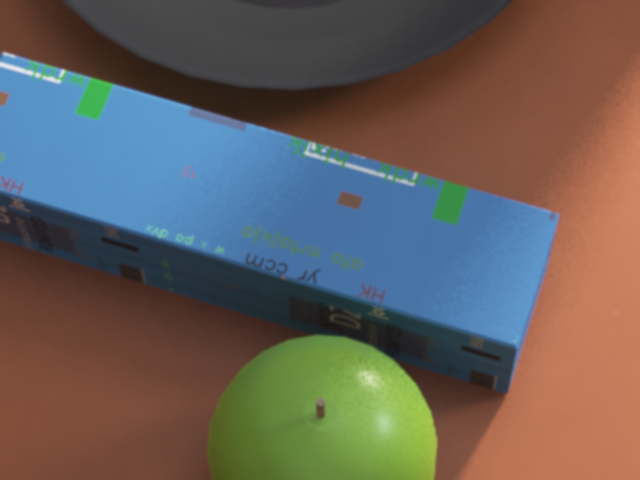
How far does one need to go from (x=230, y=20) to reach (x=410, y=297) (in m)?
0.134

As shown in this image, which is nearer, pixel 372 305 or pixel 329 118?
pixel 372 305

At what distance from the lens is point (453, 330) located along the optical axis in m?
0.600

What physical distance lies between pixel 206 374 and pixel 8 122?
0.101 m

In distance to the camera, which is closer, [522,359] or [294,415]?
[294,415]

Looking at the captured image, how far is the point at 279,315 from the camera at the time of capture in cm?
63.5

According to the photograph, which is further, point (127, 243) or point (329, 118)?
point (329, 118)

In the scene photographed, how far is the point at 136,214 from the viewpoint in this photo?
0.616 meters

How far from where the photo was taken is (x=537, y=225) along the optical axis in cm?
61.3

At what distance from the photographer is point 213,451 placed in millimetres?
581

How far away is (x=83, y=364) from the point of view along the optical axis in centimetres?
63.8

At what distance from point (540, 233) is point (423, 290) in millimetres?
41

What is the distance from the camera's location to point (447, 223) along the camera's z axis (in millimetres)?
613

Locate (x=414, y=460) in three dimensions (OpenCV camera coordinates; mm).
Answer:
(27, 63, 572)

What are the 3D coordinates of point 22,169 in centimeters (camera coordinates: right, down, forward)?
(-9.2, -2.2, 62.3)

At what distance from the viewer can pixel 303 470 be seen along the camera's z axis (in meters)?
0.561

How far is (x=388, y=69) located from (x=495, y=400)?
113 mm

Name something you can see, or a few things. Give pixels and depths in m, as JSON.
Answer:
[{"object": "box", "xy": [269, 223], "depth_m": 0.614}]
